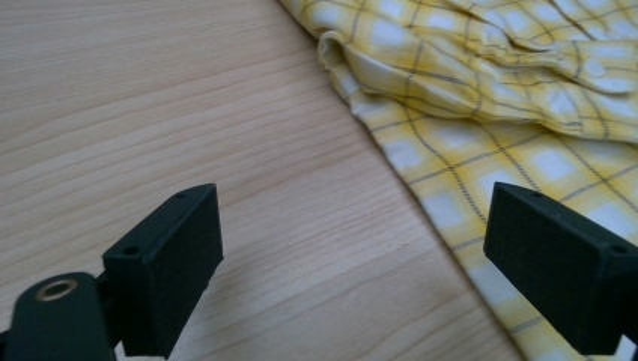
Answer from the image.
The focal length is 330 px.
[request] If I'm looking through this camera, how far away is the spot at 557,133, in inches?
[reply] Approximately 5.8 inches.
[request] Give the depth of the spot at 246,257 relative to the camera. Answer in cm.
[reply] Approximately 11.3 centimetres.
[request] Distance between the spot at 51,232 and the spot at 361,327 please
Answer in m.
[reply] Approximately 0.113 metres.
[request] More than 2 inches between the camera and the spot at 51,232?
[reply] Yes.
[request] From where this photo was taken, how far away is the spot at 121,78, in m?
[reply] Approximately 0.159 metres.
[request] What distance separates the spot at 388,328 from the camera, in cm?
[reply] Approximately 10.3 centimetres.
